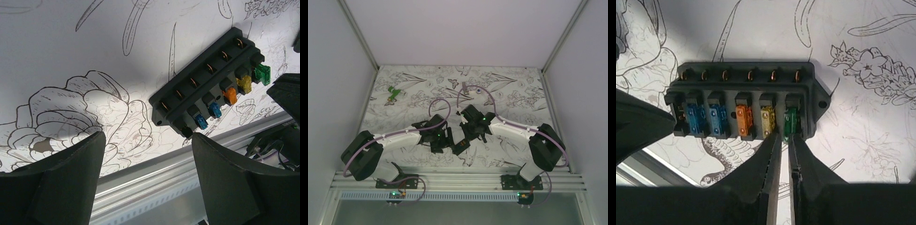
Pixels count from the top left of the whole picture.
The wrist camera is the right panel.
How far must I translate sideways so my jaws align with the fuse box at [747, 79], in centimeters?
Something like 2.0 cm to the left.
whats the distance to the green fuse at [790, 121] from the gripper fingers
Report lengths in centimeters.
Roughly 1.7 cm.
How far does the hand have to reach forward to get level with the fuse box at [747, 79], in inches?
Close to 1.7 in.
